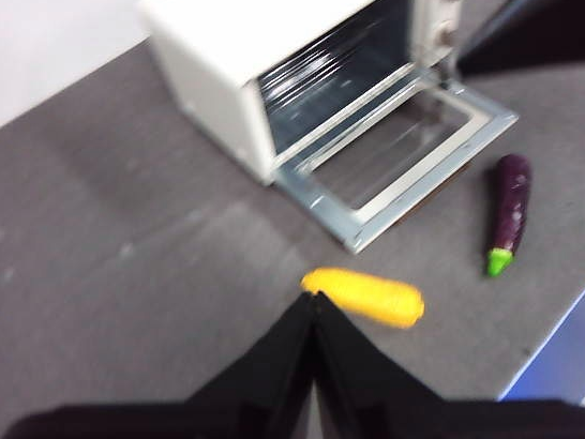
What's the z-distance of the yellow ridged cob at pixel (365, 297) from the camera? Reply in plain English.
Answer:
It's 51.7 centimetres away.
What distance is the surface at (526, 170) from the camera at? Reply in plain English.
Answer:
Around 58.4 centimetres.
Which object lies further away from the lens, the surface at (126, 112) or the surface at (193, 341)? Reply in plain English.
Answer:
The more distant is the surface at (126, 112).
In this picture, how far from the camera is the surface at (447, 67)? Reply in plain English.
Answer:
Looks like 70.3 centimetres.
Work out how far the yellow ridged cob at pixel (365, 297) is from the surface at (526, 170). Reply in plain English.
Answer:
Straight line: 26.1 centimetres.
Can you measure the surface at (193, 341) to the surface at (211, 9)? Reply in plain English.
Answer:
Around 37.5 centimetres.
camera to the surface at (150, 394) distance pls
Reply in plain English.
Answer:
Looks like 52.9 centimetres.
